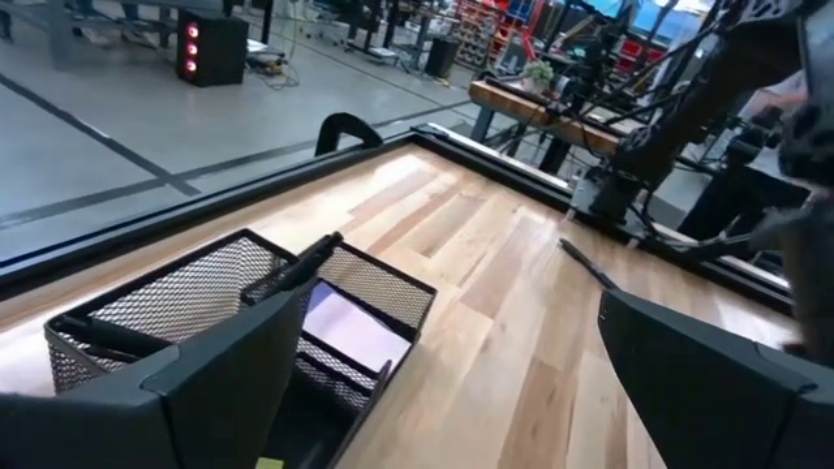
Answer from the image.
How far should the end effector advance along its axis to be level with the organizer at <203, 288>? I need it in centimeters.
9.7 centimeters
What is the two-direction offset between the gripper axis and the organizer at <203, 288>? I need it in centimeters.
12.2 centimeters to the left / 4.3 centimeters down
